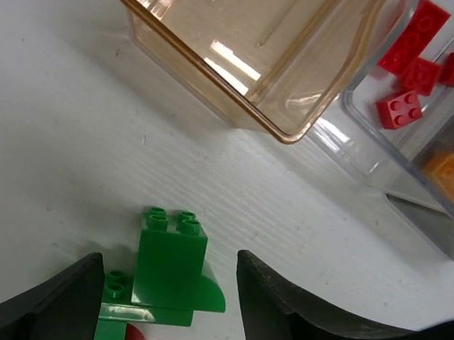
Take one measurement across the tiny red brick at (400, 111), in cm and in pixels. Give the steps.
Real span: about 1.7 cm
Edges: (394, 94), (405, 125)
Apparent span = sqrt((405 - 394)^2 + (125 - 94)^2) = 33 px
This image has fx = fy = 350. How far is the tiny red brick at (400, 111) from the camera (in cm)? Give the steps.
Distance = focal length * real span / apparent span = 350 * 1.7 / 33 = 18.0 cm
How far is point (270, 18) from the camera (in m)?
0.174
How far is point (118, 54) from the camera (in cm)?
17.0
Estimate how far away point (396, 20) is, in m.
0.123
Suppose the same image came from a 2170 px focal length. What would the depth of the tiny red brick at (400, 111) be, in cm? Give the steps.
Distance = focal length * real span / apparent span = 2170 * 1.7 / 33 = 111.8 cm
